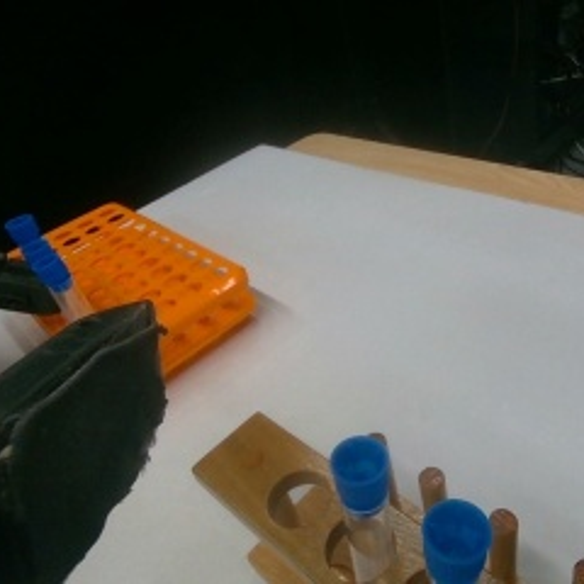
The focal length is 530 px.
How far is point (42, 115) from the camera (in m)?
0.987
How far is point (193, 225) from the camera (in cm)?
56.7
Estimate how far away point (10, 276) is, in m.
0.341
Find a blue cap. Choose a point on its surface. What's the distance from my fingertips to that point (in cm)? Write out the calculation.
Where the fingertips would meet: pixel (406, 322), depth ≈ 11.2 cm
Blue cap: pixel (456, 524), depth ≈ 12.8 cm
Ahead = object depth - fingertip depth = 12.8 - 11.2 = 1.6 cm
Right of the fingertips ≈ 1.3 cm
Down from the fingertips ≈ 5.0 cm
Straight-line distance = √(ahead² + right² + down²) = √(1.6² + 1.3² + 5.0²) = 5.4 cm
